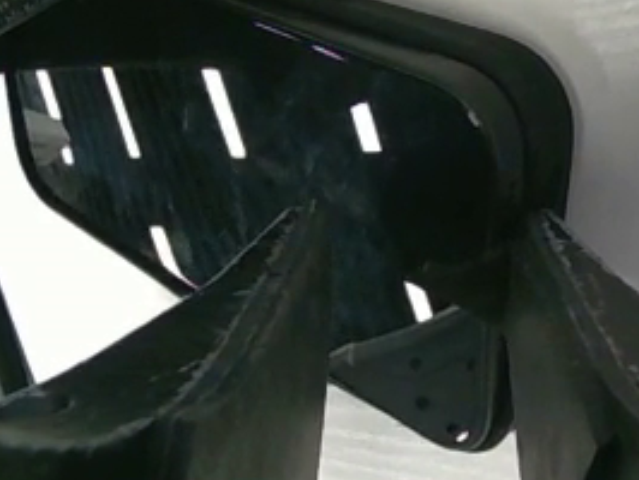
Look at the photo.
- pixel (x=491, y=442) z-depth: 157 mm
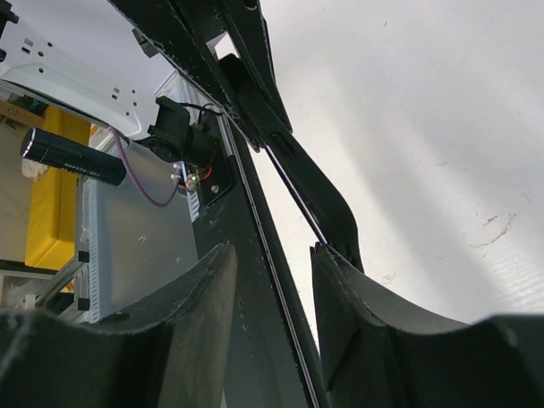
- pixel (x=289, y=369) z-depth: 423 mm
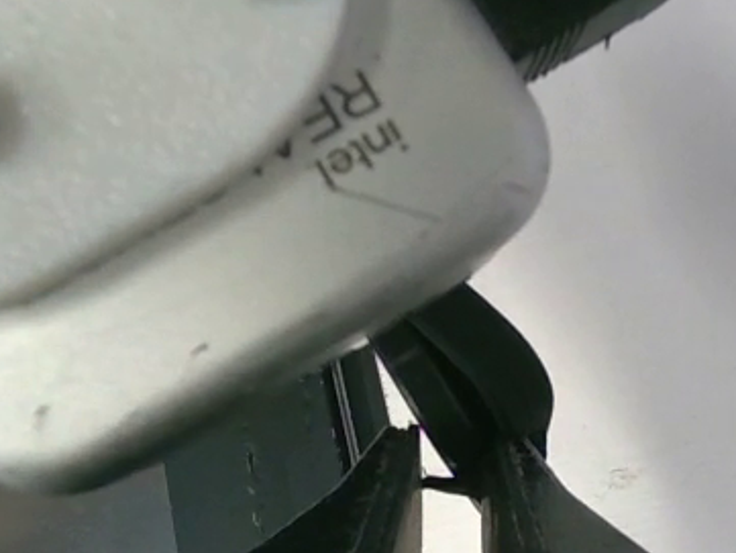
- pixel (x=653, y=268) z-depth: 365 mm
